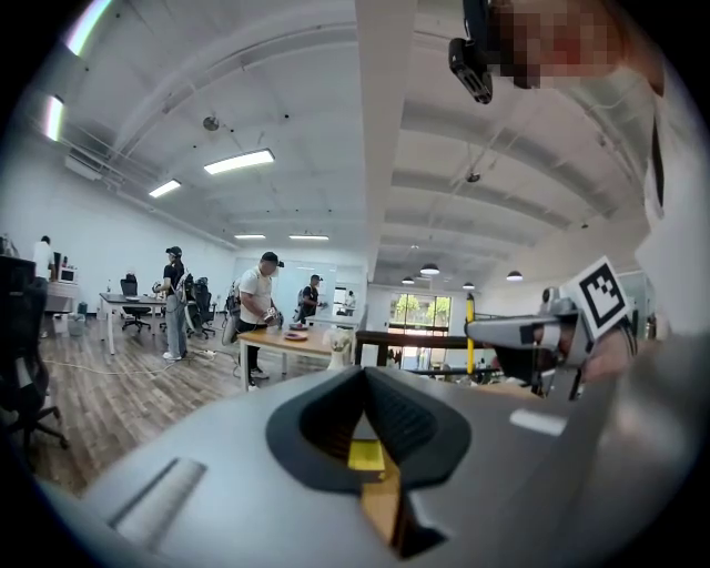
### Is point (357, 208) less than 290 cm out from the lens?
No

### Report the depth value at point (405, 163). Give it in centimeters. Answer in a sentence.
The distance between the lens and point (405, 163) is 273 cm.

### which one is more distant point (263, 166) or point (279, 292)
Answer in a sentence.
Between point (263, 166) and point (279, 292), the greater distance from the camera belongs to point (279, 292).

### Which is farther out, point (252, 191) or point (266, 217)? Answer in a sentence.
In terms of distance to the camera, between point (252, 191) and point (266, 217) the larger belongs to point (266, 217).

